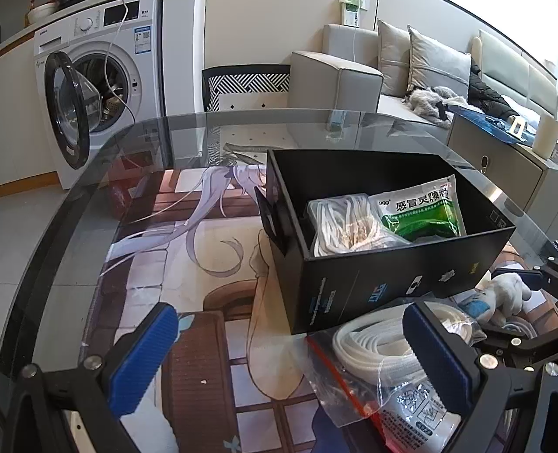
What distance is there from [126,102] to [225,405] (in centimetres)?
114.6

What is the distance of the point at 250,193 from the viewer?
290 mm

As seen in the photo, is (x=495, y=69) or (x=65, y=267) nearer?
(x=65, y=267)

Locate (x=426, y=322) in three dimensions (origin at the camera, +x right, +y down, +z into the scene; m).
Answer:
(0.056, 0.037, 0.087)

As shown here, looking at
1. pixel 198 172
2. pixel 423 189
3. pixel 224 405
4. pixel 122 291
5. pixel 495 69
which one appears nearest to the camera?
pixel 224 405

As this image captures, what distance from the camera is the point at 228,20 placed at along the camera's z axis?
117.8 cm

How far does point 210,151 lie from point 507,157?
0.806m

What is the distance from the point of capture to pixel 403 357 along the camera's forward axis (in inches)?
4.51

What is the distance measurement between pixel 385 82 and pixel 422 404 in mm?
1584

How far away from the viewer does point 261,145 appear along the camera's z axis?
1.366 ft

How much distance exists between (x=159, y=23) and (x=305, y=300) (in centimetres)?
114.1

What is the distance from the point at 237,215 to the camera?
261mm

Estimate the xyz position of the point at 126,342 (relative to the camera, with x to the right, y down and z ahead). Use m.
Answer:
(-0.052, 0.039, 0.074)

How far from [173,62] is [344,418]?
1.165 meters

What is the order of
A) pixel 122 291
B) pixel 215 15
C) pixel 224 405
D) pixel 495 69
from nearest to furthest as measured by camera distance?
pixel 224 405
pixel 122 291
pixel 215 15
pixel 495 69

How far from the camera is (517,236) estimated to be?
26.0 centimetres

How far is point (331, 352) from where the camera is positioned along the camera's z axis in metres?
0.142

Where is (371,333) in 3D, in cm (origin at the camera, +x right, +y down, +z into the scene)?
(5.3, 6.2, 14.0)

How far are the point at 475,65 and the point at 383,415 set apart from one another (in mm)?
2240

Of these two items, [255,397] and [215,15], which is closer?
[255,397]

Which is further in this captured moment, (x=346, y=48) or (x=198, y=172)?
(x=346, y=48)

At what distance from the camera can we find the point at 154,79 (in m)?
0.868

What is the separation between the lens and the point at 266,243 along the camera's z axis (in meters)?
0.232
